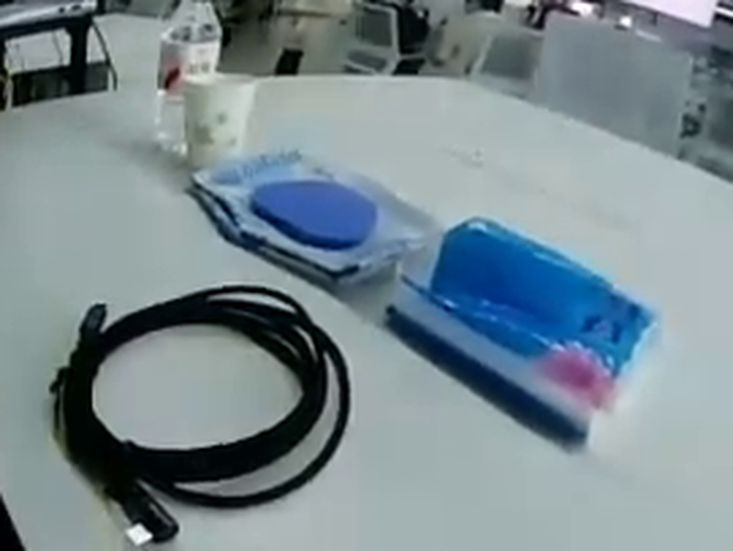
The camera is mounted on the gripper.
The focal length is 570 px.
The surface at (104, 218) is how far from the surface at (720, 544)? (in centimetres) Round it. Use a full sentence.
A string stretched from the surface at (720, 544) to the surface at (104, 218) would measure 45 cm.
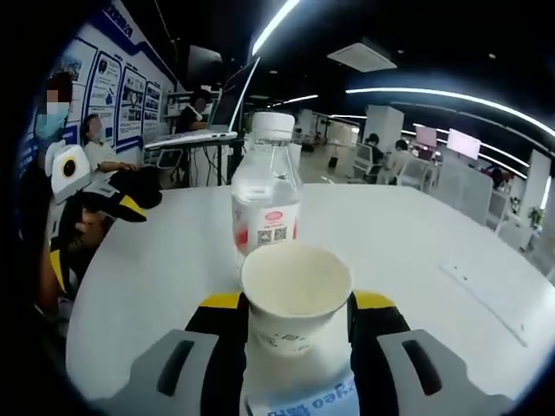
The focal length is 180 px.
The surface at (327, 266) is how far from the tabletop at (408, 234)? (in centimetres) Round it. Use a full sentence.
A string stretched from the tabletop at (408, 234) to the surface at (327, 266) would measure 35 cm.
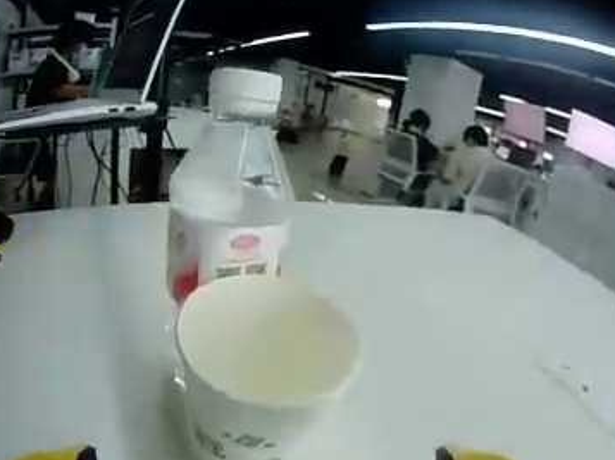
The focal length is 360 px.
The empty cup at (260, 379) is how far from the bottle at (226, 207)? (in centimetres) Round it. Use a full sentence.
A string stretched from the bottle at (226, 207) to the empty cup at (260, 379) would measure 8 cm.
